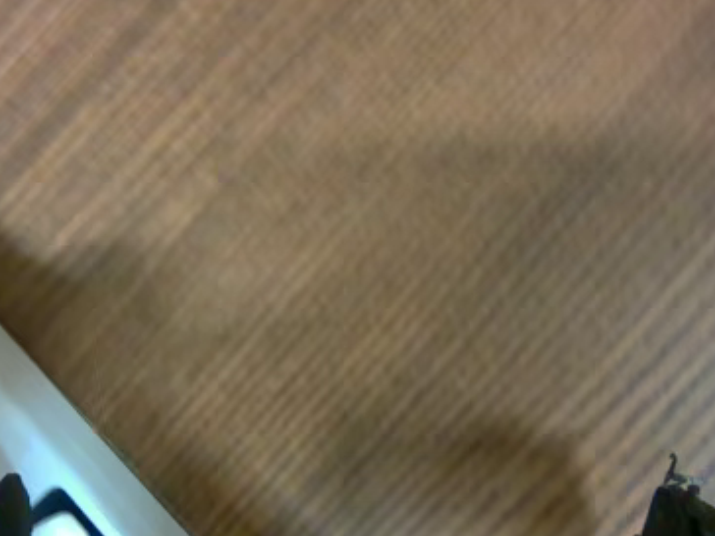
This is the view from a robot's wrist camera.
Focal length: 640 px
<question>What's the range from the camera to pixel (356,493)?
(a) 8 centimeters
(b) 12 centimeters</question>
<answer>b</answer>
<question>Measured from the camera, is pixel (65,40) farther than pixel (621,107)?
(a) No
(b) Yes</question>
<answer>b</answer>
<question>At what distance from the camera does pixel (107,136) appear?
(a) 7 centimeters
(b) 2 centimeters
(c) 3 centimeters
(d) 14 centimeters</question>
<answer>d</answer>
